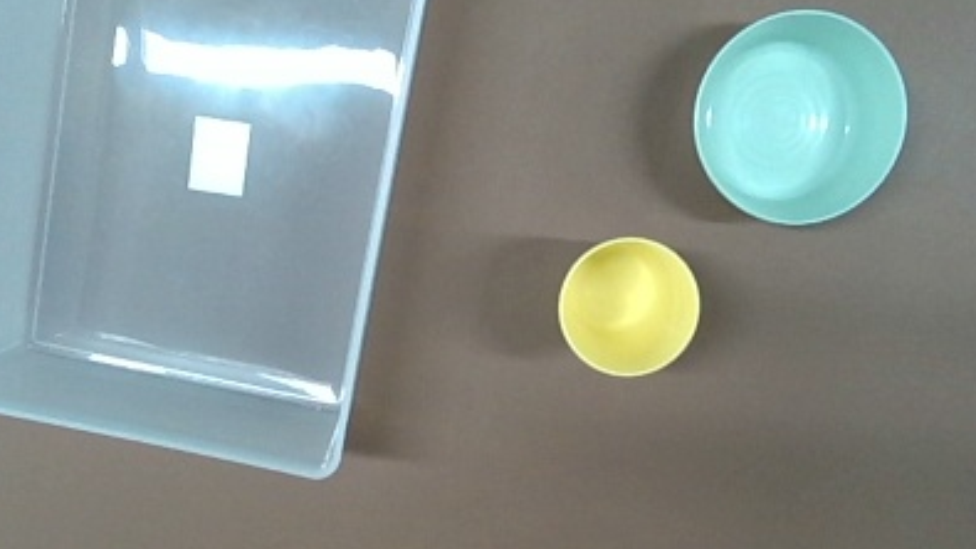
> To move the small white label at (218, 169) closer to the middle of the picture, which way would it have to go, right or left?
Right.
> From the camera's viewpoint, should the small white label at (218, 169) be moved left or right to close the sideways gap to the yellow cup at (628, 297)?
Right.
